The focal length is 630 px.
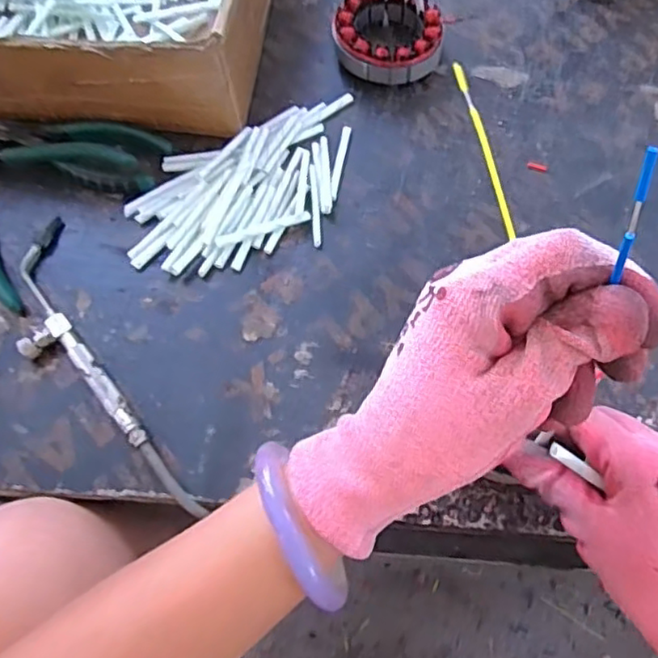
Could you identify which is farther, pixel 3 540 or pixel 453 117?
pixel 453 117

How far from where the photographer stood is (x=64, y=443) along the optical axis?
408 millimetres

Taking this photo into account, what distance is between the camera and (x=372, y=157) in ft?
1.570

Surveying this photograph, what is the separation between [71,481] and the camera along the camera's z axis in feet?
1.306

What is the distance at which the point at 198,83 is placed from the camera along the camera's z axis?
436 mm

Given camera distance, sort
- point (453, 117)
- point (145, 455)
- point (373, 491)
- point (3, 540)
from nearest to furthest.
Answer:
point (373, 491)
point (3, 540)
point (145, 455)
point (453, 117)

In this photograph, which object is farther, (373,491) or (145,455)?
(145,455)

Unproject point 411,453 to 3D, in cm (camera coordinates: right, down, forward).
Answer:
(3.0, 4.3, 21.5)

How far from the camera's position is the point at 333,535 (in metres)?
0.230

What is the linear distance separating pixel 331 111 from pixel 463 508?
0.313m

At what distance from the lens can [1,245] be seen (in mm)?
462

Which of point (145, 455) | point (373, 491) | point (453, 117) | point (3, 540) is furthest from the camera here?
point (453, 117)

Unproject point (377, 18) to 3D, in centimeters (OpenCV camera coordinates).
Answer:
(4.5, -25.6, 52.1)

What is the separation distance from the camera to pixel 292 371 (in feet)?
1.363

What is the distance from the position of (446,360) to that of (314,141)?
1.055 feet

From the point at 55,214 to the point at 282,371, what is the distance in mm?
196

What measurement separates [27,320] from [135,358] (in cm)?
7.6

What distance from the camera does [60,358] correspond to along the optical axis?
1.413 ft

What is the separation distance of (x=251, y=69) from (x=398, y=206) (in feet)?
0.532

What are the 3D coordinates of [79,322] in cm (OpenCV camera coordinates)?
(-15.4, -0.5, 43.7)

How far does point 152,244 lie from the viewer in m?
0.455

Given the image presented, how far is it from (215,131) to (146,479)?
253 millimetres

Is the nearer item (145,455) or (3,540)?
(3,540)
